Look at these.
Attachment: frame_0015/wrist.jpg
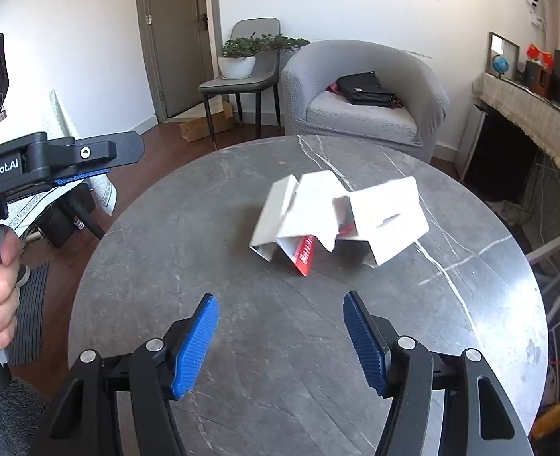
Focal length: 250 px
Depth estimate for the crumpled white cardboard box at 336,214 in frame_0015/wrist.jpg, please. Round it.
~18 cm.
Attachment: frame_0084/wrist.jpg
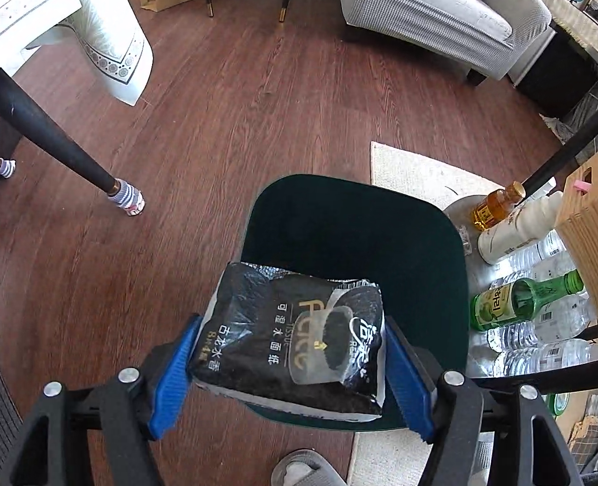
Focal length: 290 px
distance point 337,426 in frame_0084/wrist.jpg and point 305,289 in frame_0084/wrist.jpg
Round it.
~15 cm.
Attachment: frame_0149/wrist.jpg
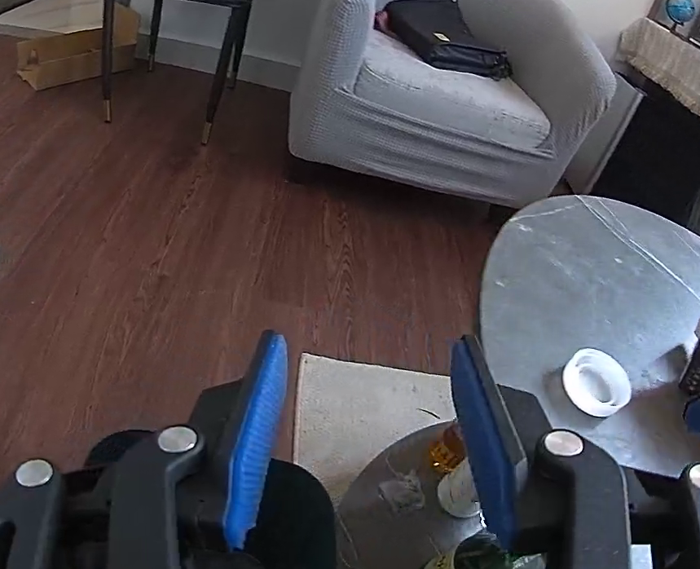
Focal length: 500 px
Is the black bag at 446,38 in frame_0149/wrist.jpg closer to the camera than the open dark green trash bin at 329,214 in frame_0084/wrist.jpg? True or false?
False.
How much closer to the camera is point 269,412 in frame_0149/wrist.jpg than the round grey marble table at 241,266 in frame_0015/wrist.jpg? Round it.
9 cm.
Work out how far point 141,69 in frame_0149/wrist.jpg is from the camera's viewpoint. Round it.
~148 cm.
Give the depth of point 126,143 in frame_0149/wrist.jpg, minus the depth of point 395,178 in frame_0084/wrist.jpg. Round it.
53 cm.
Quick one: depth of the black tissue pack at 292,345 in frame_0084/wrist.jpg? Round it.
~10 cm.
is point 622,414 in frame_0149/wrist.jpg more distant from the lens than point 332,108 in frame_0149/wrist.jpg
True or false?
False.
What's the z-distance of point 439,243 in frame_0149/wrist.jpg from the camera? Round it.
~123 cm.
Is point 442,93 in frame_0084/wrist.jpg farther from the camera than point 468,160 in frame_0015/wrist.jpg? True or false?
False.
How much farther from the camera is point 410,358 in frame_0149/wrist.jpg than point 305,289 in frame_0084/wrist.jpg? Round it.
83 cm.
